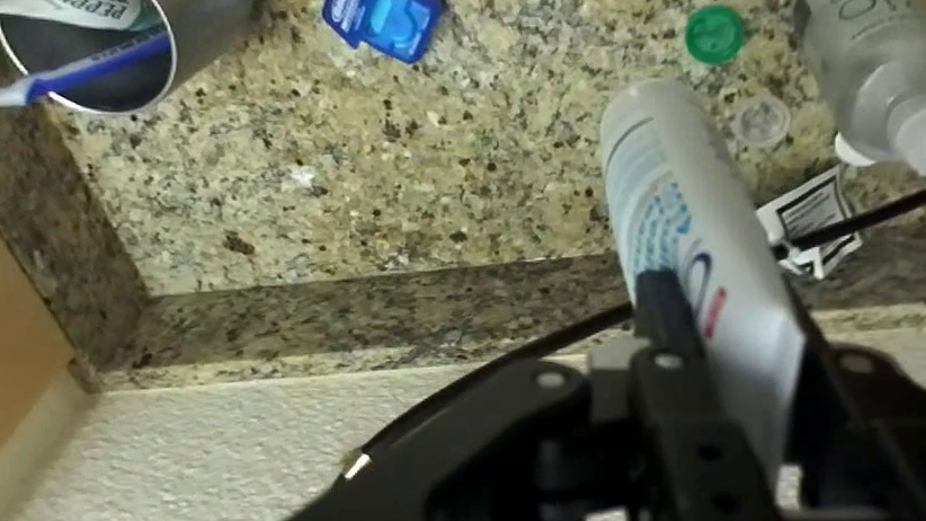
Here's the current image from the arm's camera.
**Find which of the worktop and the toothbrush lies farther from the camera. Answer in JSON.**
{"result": "worktop"}

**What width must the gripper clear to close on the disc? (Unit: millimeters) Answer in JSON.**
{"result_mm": 33}

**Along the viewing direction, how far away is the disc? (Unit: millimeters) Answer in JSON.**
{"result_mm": 450}

